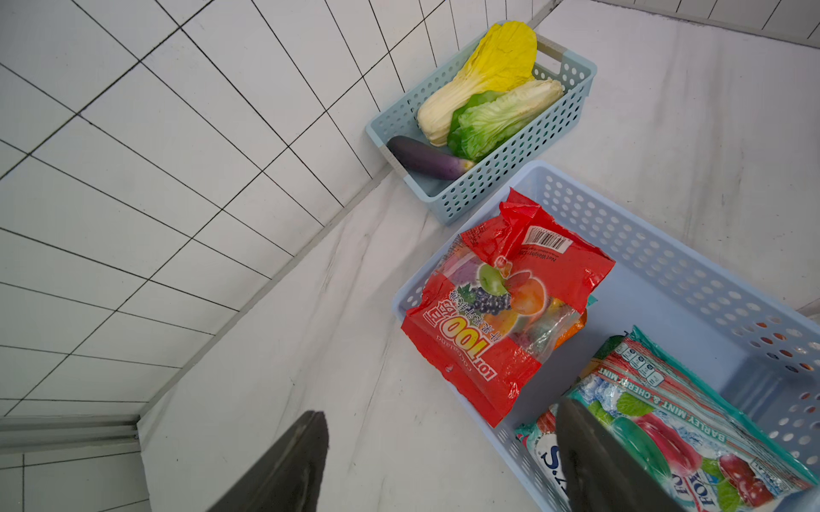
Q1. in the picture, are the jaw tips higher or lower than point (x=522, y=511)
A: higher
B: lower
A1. A

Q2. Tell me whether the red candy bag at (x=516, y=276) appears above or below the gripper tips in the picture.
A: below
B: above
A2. B

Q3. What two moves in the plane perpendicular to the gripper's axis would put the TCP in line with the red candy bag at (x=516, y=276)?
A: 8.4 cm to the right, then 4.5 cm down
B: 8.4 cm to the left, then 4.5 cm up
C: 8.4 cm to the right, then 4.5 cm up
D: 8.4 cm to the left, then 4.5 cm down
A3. A

